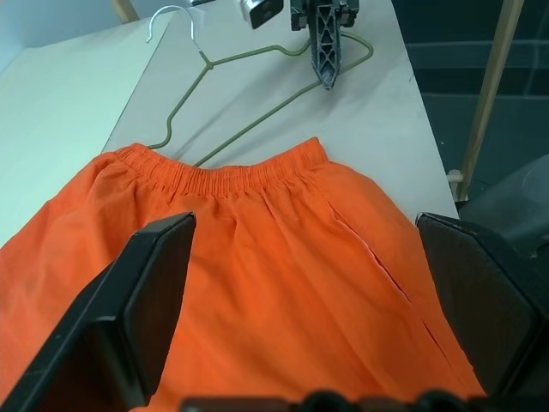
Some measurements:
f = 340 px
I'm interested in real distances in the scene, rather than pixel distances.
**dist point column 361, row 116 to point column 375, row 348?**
Around 22.3 centimeters.

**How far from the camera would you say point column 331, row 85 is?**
Around 31.9 centimeters.

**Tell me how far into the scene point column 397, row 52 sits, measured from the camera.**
Around 37.6 centimeters.

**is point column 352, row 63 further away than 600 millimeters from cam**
No.

